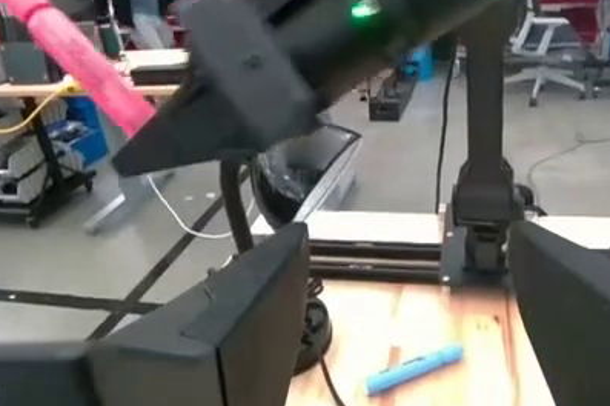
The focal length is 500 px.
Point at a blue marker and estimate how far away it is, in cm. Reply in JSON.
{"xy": [427, 363], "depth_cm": 55.6}
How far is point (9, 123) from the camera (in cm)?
248.4
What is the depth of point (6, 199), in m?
2.63
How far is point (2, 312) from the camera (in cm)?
206.0
